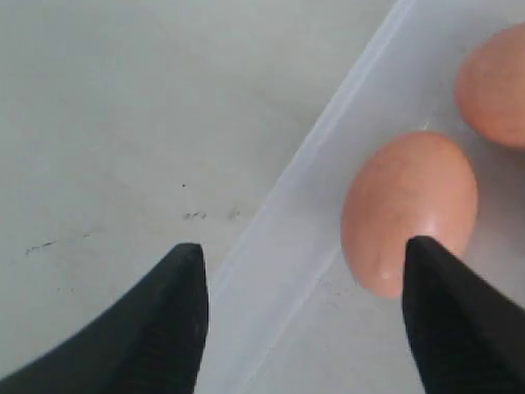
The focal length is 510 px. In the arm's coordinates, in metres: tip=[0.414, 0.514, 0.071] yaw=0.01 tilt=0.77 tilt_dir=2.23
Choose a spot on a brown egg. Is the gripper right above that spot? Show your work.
Brown egg: pixel (412, 212)
Spot straight below the gripper: (378, 275)
Error right in the image ≈ 0.013 m
Error up in the image ≈ 0.019 m
Image right, in the arm's axes = (cos(yaw), sin(yaw)) = (cos(0.01), sin(0.01)) = (1.000, 0.010)
Image up, in the arm's axes = (-sin(yaw), cos(yaw)) = (-0.010, 1.000)
Move = error right × image right + error up × image up = 0.013 × (1.000, 0.010) + 0.019 × (-0.010, 1.000) = (0.013, 0.019) m
Target = tip + move = (0.414, 0.514) + (0.013, 0.019) = (0.427, 0.533) m
Length of the move = √(0.013² + 0.019²) = 0.023 m
Lined up (within 0.02 m)? 0.023 ≥ 0.02, so no
